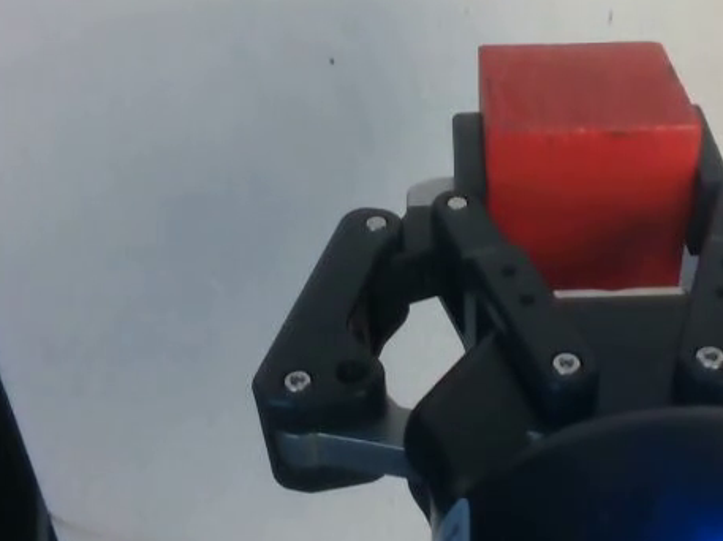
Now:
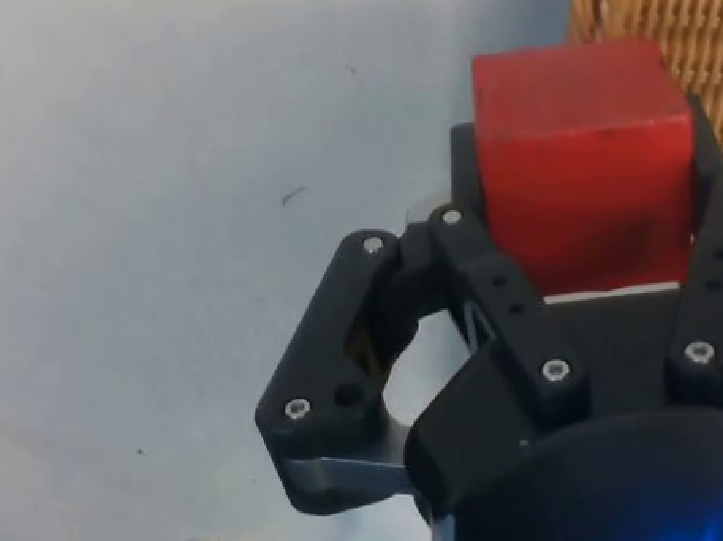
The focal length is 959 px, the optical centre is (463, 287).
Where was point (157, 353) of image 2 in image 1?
out of view
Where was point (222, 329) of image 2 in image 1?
[360, 527]
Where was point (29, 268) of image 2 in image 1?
[207, 484]
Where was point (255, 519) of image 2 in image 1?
out of view
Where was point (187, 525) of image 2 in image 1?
out of view
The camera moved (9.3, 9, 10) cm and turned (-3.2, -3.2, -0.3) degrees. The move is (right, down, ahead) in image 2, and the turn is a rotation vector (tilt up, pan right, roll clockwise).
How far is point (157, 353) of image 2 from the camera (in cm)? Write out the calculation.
Match in image 1: out of view, so can't triangulate
Depth by eye ≈ 50.4 cm
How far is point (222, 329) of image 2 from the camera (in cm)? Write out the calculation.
Match in image 1: (360, 527)
Lens distortion: small
Corrected for the turn = (360, 527) rotated by (3.2, 3.2, 0.3) degrees = (414, 469)
Parallax in x = 414 − 222 = 192 px
Pixels from centre = 414 − 463 = -49 px
Depth = (focal length × move right − pixels from centre × move ahead) ÷ parallax = (959 × 9.3 − (-49) × 10) ÷ 192 = (8918.7 − (-490)) ÷ 192 = 9408.7 ÷ 192 = 49.0 cm
